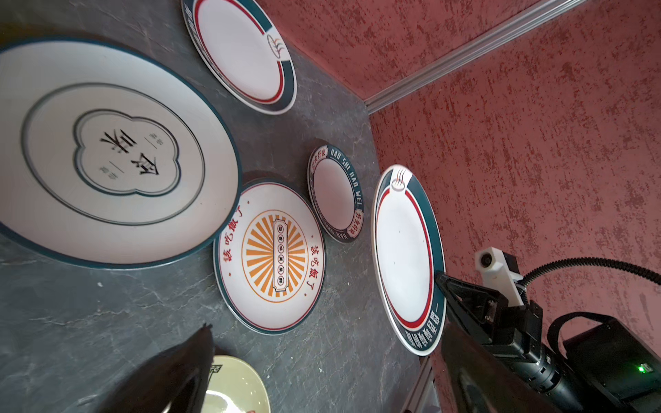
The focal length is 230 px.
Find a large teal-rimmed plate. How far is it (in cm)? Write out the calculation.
Location: (113, 136)
Edges: (120, 49), (120, 268)
Size in pixels = 268 - 49 = 219 px
Physical size ~ 17.6 cm
Depth = focal length * physical size / size in pixels = 230 * 17.6 / 219 = 18.5 cm
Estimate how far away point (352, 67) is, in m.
0.595
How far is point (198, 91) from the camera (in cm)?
25.0
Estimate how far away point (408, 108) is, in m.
0.717
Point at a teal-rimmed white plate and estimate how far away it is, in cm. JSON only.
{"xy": [407, 247], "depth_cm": 27.4}
